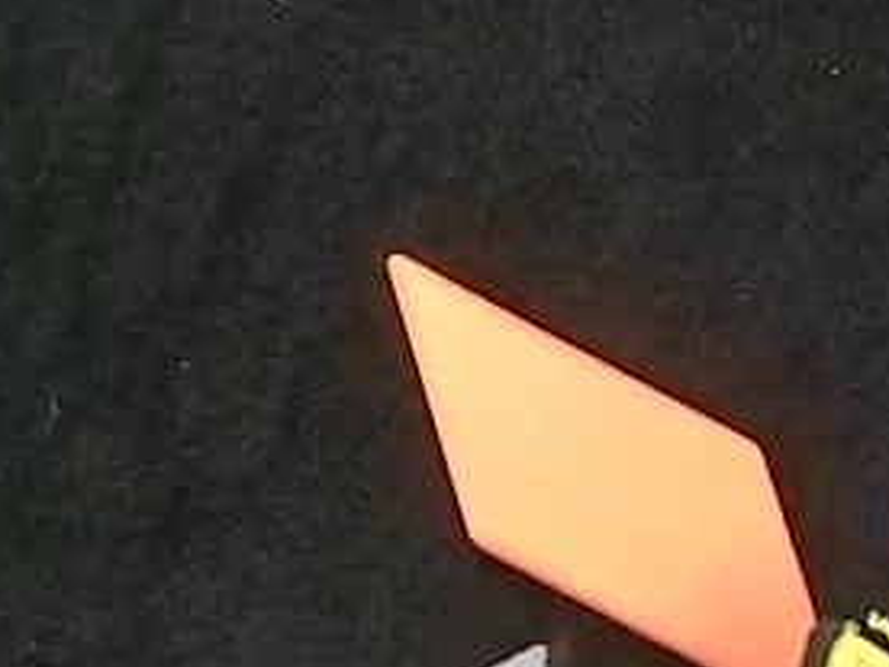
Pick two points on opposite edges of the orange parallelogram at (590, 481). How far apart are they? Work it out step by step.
Real size ~ 2.7 cm
Endpoints: (538, 579), (644, 380)
Apparent size = sqrt((644 - 538)**2 + (579 - 380)**2) = 225 px
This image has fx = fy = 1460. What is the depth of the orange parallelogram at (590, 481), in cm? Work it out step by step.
Depth = focal length * real size / apparent size = 1460 * 2.7 / 225 = 17.5 cm
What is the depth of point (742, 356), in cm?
17.9
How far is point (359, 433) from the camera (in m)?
0.17
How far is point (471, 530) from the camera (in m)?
0.17
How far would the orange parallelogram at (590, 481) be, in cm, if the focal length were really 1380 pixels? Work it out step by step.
Depth = focal length * real size / apparent size = 1380 * 2.7 / 225 = 16.6 cm
